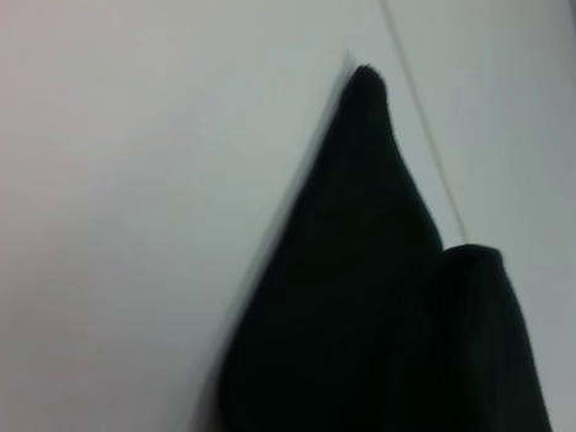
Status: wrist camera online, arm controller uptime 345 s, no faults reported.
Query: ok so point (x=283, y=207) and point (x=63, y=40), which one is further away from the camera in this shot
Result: point (x=283, y=207)
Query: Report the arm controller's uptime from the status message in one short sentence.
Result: The arm controller's uptime is 345 s.
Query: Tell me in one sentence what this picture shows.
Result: A blurry close-up shows a very dark, pointed shape that looks like folded fabric against a smooth, pale surface with a thin line running across it.
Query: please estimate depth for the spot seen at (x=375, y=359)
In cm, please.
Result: 23.8
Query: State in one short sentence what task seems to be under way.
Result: The task isn't clear from this view, though it may involve handling a piece of cloth.
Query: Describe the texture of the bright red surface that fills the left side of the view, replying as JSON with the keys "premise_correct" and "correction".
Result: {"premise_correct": false, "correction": "The surface on the left is white or pale grey, not bright red, and it looks smooth."}
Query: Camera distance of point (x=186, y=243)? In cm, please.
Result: 16.9
